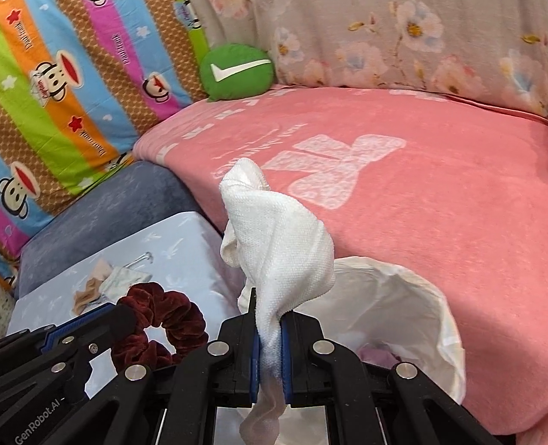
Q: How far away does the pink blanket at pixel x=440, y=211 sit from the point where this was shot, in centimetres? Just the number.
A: 33
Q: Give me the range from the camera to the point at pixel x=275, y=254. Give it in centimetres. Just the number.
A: 10
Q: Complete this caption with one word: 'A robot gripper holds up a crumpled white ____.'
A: Cloth
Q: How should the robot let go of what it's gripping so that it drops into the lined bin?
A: Open the jaws above the bin.
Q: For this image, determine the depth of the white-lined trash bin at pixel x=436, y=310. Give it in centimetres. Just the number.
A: 25
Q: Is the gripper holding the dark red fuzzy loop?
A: No, it's not in the jaws.
